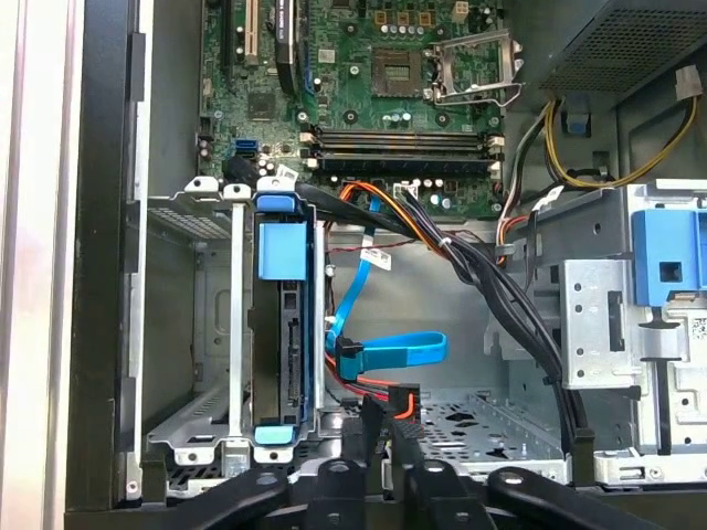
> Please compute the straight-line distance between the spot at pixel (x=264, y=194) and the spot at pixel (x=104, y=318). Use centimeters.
8.6 cm or so.
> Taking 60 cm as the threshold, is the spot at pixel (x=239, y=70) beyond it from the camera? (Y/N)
N
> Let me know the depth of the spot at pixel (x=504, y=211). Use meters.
That's 0.343 m.
